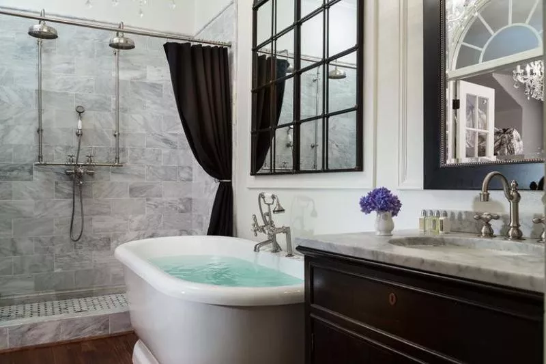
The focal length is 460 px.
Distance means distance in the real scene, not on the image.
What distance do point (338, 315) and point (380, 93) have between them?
122 cm

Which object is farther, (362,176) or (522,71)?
(362,176)

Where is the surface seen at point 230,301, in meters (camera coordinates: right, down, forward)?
(-0.17, 0.47, 1.80)

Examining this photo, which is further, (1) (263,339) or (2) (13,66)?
(2) (13,66)

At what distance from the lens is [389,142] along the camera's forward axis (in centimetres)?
221

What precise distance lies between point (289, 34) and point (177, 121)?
1906mm

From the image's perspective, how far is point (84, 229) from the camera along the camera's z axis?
166 inches

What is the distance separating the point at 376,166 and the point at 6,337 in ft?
8.45

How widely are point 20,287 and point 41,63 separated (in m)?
1.94

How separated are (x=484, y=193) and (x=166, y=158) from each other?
354 cm

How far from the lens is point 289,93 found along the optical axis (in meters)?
3.10

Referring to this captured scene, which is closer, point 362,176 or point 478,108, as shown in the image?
point 478,108

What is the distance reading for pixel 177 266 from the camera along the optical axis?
3.14m

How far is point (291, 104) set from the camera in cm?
306

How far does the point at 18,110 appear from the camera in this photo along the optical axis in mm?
3957

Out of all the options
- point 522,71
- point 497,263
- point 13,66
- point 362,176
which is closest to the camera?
point 497,263

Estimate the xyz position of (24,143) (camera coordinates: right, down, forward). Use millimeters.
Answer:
(-2139, -329, 3967)

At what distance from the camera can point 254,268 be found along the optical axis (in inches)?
115

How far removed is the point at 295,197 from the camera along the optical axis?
118 inches

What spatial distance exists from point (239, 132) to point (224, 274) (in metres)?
1.30

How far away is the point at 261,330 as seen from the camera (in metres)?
1.87

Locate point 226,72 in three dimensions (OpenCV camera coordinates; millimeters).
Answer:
(-377, -899, 3773)

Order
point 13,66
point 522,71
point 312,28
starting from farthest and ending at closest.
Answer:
point 13,66 → point 312,28 → point 522,71
